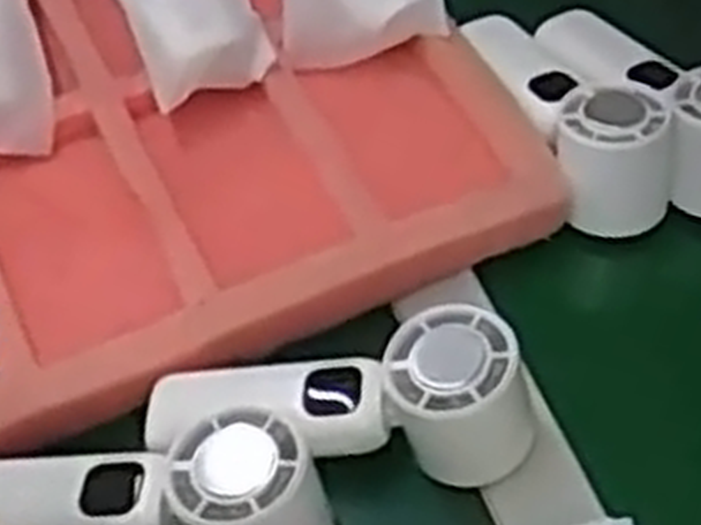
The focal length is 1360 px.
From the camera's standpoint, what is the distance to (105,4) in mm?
751

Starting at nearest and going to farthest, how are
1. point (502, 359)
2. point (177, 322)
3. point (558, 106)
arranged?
point (502, 359) → point (177, 322) → point (558, 106)

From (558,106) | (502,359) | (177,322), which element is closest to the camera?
(502,359)

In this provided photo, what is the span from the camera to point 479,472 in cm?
56.0

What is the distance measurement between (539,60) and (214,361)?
238 millimetres

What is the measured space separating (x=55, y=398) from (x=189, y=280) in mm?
77

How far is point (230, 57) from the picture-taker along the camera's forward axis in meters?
0.668

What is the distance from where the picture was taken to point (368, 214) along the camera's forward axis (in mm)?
618

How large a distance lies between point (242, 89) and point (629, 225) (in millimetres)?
205

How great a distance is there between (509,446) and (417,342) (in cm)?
6.1

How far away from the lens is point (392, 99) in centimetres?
67.7

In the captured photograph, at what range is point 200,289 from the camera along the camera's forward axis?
0.598m

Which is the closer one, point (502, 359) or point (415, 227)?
point (502, 359)

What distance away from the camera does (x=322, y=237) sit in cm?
61.7

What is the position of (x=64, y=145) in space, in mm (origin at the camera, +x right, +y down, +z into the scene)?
(-140, -58, 681)

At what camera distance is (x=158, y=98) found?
2.175 feet

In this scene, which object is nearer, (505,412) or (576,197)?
(505,412)

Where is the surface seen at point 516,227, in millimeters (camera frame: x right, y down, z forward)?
(76, -16, 617)

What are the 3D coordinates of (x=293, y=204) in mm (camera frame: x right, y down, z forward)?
(-26, -27, 636)

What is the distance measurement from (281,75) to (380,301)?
0.145 meters

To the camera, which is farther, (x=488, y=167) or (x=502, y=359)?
(x=488, y=167)

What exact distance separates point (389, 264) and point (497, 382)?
9.2 cm

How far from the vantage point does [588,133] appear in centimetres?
61.6
